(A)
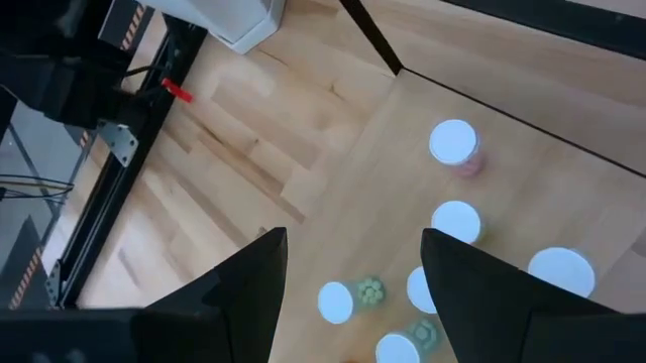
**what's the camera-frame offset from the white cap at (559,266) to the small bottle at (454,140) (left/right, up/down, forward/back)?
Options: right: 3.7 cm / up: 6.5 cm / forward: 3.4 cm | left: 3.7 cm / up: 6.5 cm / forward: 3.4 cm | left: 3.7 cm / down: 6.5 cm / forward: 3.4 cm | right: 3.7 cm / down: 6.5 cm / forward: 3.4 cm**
left: 3.7 cm / up: 6.5 cm / forward: 3.4 cm

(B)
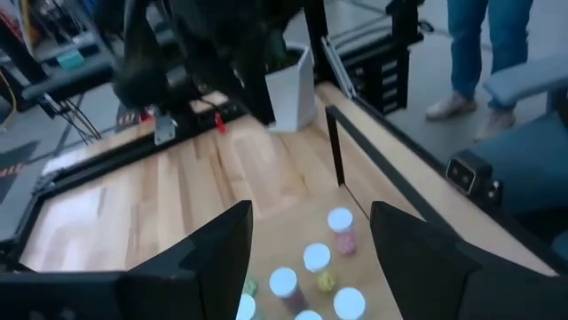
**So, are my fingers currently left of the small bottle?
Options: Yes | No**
Yes

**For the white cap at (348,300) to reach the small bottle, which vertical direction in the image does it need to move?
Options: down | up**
up

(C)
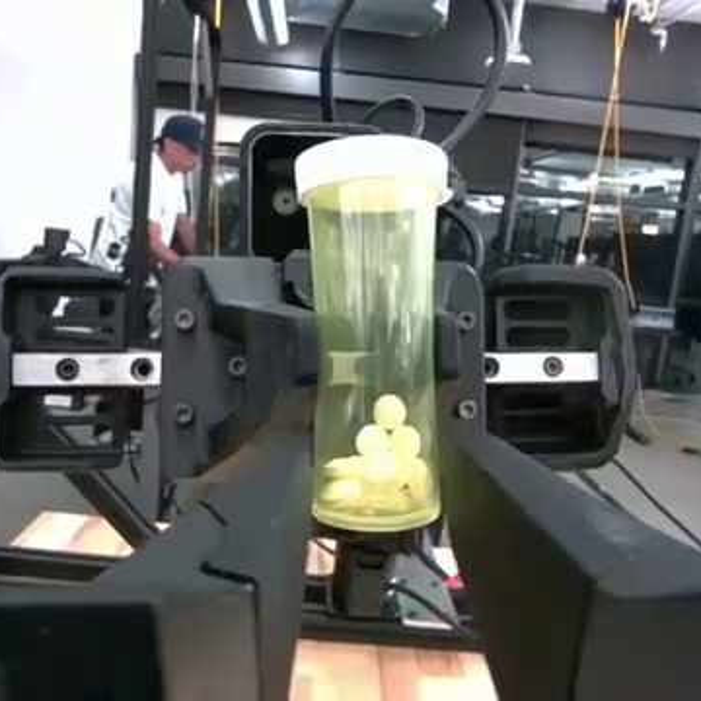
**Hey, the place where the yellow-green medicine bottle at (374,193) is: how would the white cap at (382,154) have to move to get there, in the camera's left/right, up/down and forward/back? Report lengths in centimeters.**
Left: 0.1 cm / down: 0.6 cm / forward: 0.1 cm.

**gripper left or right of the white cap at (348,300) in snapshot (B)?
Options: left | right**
left

